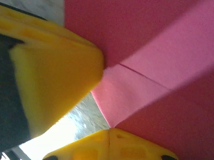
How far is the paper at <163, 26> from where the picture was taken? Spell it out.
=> fifty-six millimetres
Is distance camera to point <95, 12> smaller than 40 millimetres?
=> no
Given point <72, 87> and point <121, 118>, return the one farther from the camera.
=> point <121, 118>
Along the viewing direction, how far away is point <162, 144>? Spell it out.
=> seventy-four millimetres
